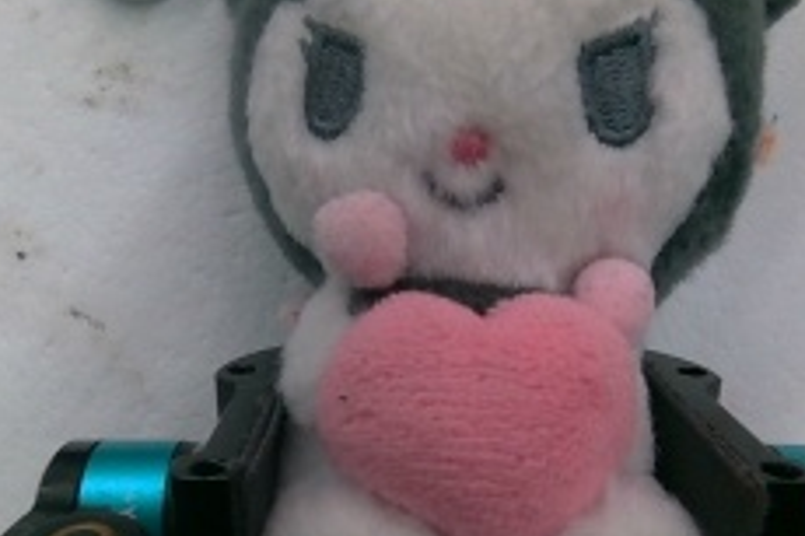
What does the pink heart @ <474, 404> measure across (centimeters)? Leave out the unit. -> 2.4
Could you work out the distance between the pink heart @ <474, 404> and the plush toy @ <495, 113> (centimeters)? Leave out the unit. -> 3.1
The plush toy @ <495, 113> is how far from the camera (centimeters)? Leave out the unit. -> 7.3
